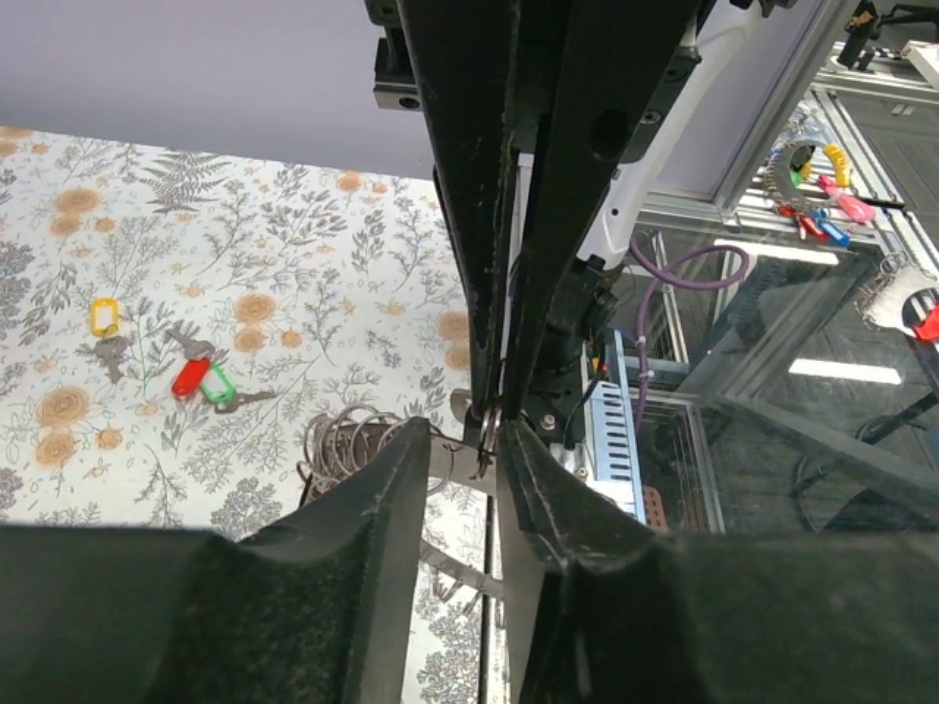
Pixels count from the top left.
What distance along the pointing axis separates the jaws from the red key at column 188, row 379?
Still 22.9cm.
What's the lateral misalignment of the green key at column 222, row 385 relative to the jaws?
Roughly 22.0cm left for the green key at column 222, row 385.
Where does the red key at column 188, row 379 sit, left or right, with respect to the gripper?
For the red key at column 188, row 379, it's left.
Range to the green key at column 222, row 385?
Roughly 50.9cm from the viewpoint.
